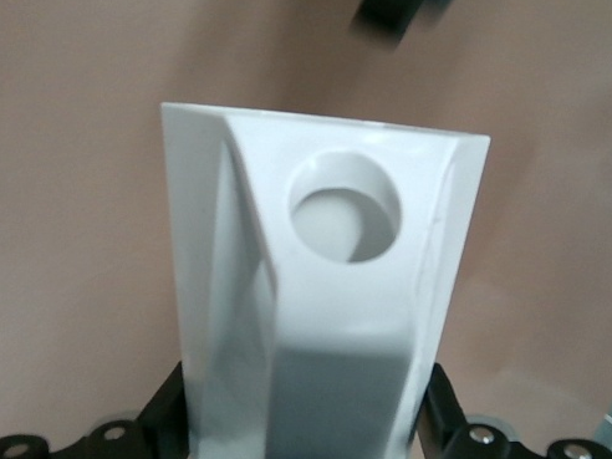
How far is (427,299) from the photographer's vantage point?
0.488 ft

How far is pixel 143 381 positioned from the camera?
0.47m

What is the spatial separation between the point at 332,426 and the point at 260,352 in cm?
3.1

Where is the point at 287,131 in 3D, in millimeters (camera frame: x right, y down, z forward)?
(-5, -27, 133)

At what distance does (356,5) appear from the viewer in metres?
0.44

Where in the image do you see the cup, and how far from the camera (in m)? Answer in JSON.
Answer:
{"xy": [336, 289], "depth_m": 0.130}

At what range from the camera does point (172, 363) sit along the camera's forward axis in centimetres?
47.5

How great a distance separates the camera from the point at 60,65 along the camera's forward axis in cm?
38.9

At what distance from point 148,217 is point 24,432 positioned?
225 mm

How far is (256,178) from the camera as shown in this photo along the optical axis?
5.09 inches

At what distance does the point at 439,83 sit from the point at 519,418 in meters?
0.45

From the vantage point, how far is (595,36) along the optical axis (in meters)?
0.51

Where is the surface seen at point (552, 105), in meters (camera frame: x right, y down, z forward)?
(0.279, -0.140, 0.521)

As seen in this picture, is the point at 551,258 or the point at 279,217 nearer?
the point at 279,217

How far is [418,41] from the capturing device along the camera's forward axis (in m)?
0.46

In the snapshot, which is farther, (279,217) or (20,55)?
(20,55)

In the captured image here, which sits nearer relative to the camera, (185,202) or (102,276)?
(185,202)

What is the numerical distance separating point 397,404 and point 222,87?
0.34 m
